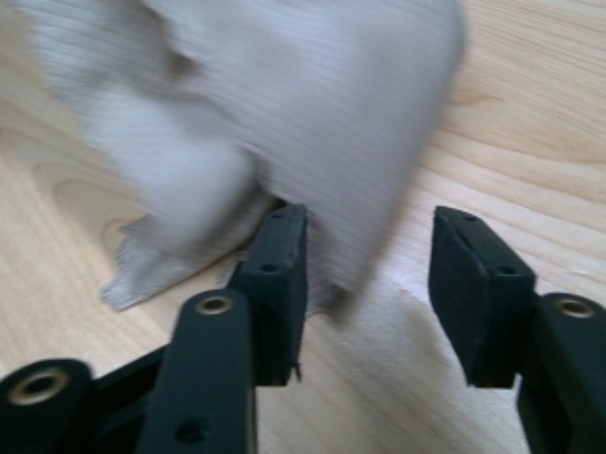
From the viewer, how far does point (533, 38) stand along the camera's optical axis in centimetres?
17.1

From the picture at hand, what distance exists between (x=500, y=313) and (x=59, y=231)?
14.0cm

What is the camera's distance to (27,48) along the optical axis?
206 millimetres

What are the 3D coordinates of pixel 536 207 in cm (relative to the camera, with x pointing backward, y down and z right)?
(-12.8, -0.6, 7.6)

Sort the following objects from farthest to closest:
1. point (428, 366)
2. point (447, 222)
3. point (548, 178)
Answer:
point (548, 178) > point (428, 366) > point (447, 222)

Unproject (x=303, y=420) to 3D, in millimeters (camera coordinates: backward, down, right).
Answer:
(-104, 49, 0)

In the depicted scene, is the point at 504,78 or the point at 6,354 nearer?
the point at 6,354

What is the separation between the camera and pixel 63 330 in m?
0.13

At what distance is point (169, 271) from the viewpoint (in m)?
0.13

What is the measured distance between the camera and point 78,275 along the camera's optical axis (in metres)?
0.14

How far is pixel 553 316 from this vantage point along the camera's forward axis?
5.9cm

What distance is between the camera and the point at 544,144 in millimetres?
141

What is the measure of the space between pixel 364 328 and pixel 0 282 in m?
0.12

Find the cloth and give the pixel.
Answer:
(315, 95)

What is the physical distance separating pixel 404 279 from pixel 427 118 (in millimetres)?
47

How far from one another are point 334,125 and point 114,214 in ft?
0.30

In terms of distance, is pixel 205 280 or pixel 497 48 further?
pixel 497 48

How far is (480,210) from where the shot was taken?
0.13 meters
